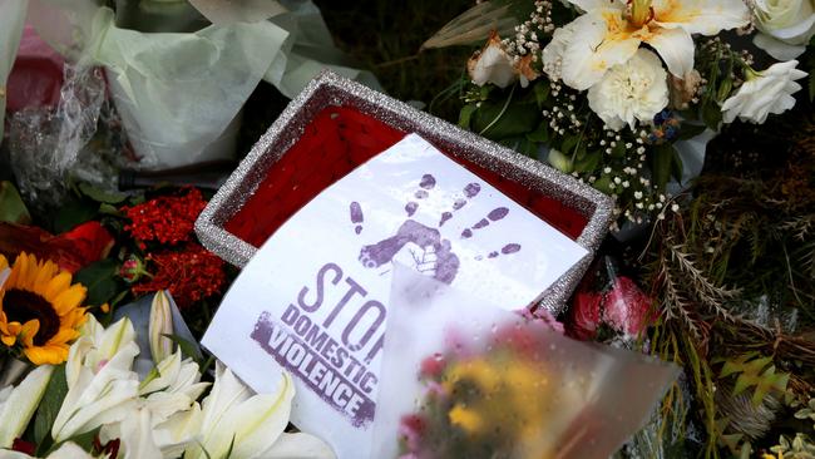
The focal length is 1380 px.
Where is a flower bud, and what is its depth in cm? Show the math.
Pixel: (161, 326)
Edges: (159, 361), (162, 290)
Apparent size = √((162 − 159)² + (361 − 290)²) = 71 px
Actual size ≈ 7.2 cm
Depth = focal length × actual size ÷ apparent size = 1380 × 7.2 ÷ 71 = 139.9 cm
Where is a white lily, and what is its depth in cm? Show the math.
Pixel: (98, 379)
Edges: (63, 440), (122, 319)
Apparent size = √((122 − 63)² + (440 − 319)²) = 135 px
Actual size ≈ 12.4 cm
Depth = focal length × actual size ÷ apparent size = 1380 × 12.4 ÷ 135 = 126.8 cm
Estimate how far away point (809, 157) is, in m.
1.474
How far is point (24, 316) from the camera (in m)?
1.401
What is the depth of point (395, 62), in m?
1.974
